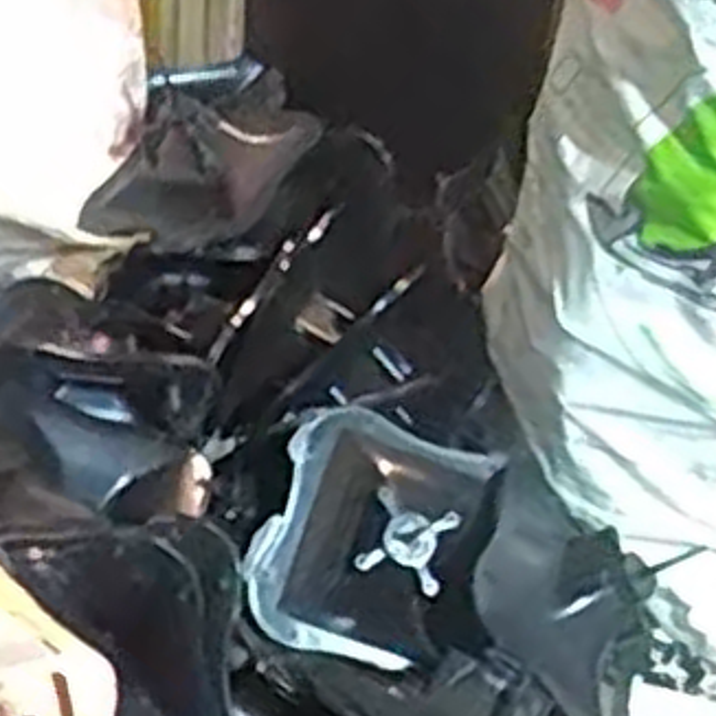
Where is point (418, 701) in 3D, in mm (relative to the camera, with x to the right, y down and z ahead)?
(39, 221, 873)

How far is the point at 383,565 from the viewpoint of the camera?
0.98 metres

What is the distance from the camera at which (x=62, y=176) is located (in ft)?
4.54

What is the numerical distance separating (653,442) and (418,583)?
0.21 metres

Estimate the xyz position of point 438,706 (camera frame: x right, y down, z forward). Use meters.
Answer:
(0.051, 0.223, 0.866)

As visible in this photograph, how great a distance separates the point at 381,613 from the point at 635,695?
0.23 meters

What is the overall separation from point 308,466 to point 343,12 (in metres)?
0.72

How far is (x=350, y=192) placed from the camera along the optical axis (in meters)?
1.27

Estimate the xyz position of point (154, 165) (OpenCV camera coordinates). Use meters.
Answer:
(-0.182, -0.170, 1.273)

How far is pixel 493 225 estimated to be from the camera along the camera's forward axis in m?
1.54

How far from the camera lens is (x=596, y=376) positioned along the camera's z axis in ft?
3.39

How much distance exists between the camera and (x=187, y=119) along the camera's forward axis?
127.1 centimetres

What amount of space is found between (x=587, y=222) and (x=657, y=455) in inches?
7.16

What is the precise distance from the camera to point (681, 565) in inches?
41.46

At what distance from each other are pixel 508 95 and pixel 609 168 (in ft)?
1.87

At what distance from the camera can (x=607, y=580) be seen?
0.99m

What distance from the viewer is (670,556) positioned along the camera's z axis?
1067mm
